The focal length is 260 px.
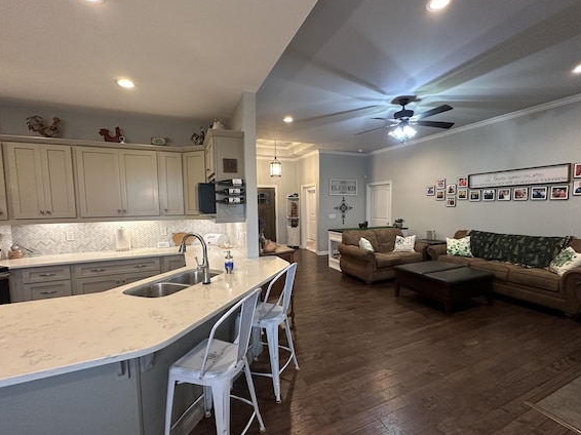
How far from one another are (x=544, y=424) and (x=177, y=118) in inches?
199

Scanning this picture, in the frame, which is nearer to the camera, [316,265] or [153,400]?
[153,400]

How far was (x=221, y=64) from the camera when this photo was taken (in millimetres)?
2427

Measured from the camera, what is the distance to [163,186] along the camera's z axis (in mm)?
3857

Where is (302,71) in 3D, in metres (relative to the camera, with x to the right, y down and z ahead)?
(0.14, -1.65, 2.99)

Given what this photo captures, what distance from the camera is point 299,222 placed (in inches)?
346

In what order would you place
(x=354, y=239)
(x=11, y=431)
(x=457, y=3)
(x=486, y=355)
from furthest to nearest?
(x=354, y=239) → (x=486, y=355) → (x=457, y=3) → (x=11, y=431)

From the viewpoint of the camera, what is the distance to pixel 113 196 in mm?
3635

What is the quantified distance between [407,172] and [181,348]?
259 inches

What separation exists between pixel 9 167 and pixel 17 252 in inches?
40.6

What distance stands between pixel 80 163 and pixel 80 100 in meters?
0.78

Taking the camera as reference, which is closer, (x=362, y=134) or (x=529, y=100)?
(x=529, y=100)

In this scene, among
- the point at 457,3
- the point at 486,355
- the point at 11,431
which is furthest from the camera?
the point at 486,355

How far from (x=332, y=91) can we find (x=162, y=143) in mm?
2514

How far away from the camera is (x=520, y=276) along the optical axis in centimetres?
366

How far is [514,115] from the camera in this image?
14.8 feet

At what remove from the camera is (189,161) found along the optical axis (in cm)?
391

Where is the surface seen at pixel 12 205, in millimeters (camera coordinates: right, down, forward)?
(-3307, -134, 3229)

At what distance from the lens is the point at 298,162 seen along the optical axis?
872 centimetres

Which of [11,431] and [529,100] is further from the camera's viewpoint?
[529,100]

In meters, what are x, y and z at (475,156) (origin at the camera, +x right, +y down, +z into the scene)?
(3.74, -1.22, 5.16)

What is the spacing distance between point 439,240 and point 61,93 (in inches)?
271

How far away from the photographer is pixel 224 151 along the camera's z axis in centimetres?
309
